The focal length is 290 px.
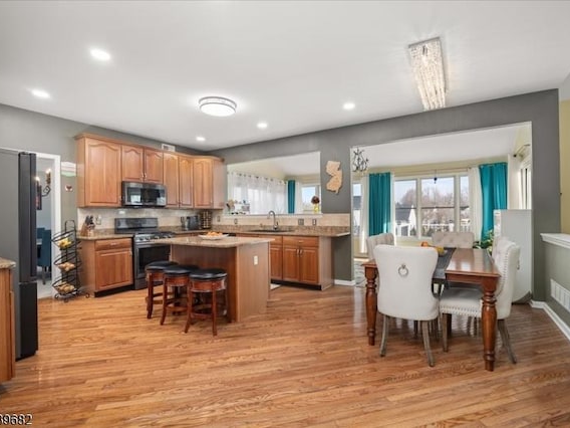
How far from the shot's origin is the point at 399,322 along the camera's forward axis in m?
3.25

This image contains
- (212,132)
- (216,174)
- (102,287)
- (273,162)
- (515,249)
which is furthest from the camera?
(273,162)

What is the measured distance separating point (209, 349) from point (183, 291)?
1.50m

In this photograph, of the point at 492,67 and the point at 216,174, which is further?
the point at 216,174

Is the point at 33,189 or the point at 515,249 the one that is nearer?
the point at 515,249

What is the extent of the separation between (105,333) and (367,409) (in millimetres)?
2680

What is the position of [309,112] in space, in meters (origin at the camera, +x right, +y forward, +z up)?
(0.37, 4.24, 1.48)

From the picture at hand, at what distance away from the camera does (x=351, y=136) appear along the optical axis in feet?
16.0

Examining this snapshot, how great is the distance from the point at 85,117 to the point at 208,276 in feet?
11.0

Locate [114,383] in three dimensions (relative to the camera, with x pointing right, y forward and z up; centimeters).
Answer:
(-120, 214, -120)

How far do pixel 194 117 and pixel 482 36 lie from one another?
3.67 m

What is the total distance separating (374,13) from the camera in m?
2.12

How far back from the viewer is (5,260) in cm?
214

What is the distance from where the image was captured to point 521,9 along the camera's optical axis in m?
2.05

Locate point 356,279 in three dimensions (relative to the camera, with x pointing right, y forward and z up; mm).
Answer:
(1262, 5044, -1147)

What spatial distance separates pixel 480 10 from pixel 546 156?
2.34 metres

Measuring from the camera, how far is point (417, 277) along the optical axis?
7.42 feet

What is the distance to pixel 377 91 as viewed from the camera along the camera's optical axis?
351cm

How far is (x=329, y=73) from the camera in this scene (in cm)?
308

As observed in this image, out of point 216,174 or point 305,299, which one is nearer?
point 305,299

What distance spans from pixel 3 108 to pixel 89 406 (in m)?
4.14

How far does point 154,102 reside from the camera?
12.8ft

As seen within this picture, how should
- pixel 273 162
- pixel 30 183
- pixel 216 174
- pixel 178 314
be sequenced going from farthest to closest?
pixel 273 162, pixel 216 174, pixel 178 314, pixel 30 183
